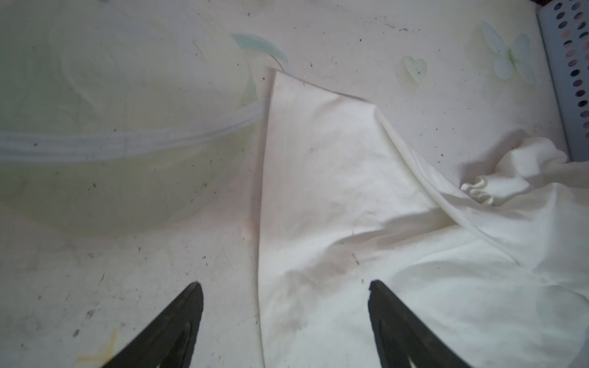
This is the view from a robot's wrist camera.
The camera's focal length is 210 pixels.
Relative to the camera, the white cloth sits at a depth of 23.1cm.
